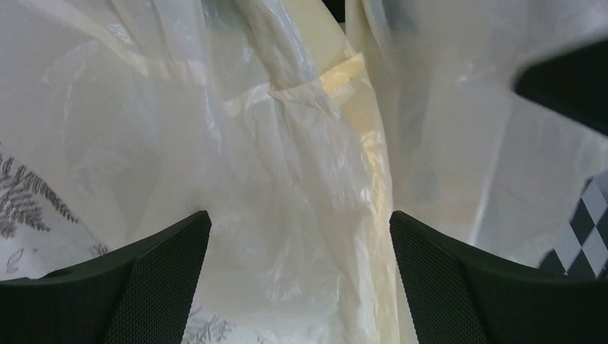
gripper has to go left to reach the bag at (176, 116)?
[A] No
[B] Yes
-> B
What's the approach-axis offset to the bag at (176, 116) from the fingertips?
[A] 17.6cm
[B] 36.8cm
[C] 4.0cm
[D] 8.4cm
-> C
